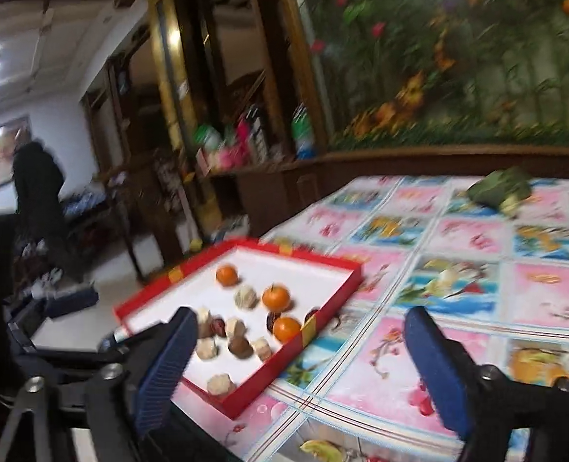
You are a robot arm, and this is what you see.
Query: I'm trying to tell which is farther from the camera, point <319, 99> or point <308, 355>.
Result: point <319, 99>
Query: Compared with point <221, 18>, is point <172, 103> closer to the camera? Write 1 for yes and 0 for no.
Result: 1
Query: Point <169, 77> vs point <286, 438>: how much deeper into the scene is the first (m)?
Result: 1.88 m
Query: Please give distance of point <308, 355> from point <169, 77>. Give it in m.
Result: 2.44 m
